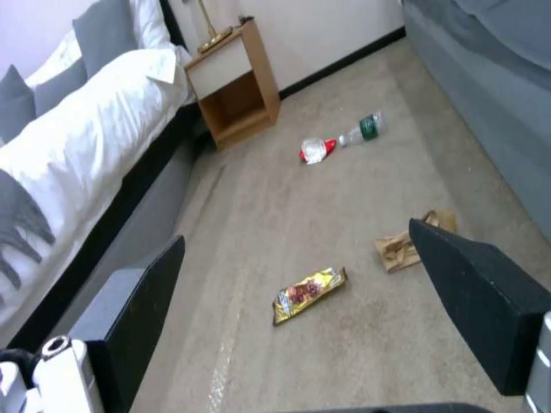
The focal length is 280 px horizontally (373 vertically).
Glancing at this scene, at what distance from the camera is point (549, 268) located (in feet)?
1.710

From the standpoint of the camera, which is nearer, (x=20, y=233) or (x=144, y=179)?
(x=20, y=233)

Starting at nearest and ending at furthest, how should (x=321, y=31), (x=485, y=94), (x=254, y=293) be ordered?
(x=485, y=94)
(x=254, y=293)
(x=321, y=31)

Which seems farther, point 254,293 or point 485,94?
point 254,293

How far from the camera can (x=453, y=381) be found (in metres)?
0.475

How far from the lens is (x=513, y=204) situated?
63.9cm

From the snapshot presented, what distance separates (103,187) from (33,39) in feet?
5.364

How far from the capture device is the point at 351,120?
4.266 feet

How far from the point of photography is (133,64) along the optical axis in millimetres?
1395

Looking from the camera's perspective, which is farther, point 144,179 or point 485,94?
point 144,179

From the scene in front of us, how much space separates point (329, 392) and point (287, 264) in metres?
0.338

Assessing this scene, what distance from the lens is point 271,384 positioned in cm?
62.4

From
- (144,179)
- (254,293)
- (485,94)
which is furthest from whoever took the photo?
(144,179)

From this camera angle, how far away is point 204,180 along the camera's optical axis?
1644mm

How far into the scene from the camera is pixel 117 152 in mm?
1101

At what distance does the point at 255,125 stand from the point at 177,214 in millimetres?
623

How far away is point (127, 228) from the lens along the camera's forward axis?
1137 millimetres

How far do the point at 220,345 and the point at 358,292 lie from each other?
383 millimetres

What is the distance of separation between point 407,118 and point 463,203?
453mm

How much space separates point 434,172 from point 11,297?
1161mm

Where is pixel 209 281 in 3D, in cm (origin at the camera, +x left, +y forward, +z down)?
(22.7, 97.6, 20.4)

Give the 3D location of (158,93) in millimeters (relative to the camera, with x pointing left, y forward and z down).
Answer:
(583, 1407, -410)

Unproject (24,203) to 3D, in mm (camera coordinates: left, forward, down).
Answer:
(696, 779, 0)
